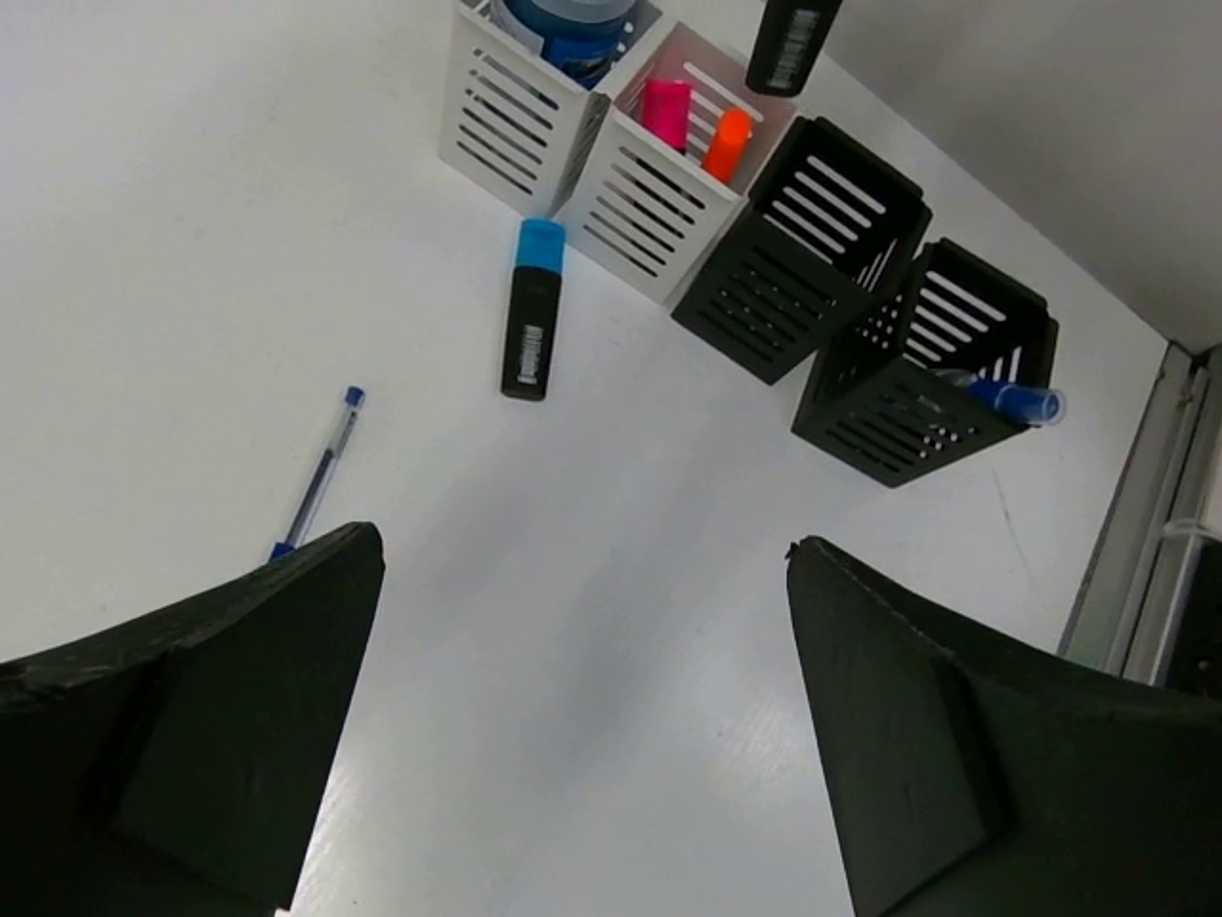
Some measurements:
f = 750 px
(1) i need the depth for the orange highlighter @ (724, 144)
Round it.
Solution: 36 cm
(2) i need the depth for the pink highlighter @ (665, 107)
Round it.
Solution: 40 cm
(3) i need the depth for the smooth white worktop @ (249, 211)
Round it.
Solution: 39 cm
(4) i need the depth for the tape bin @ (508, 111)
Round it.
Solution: 38 cm
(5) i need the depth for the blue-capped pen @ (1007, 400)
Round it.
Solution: 36 cm
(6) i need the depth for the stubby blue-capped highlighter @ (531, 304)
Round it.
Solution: 40 cm
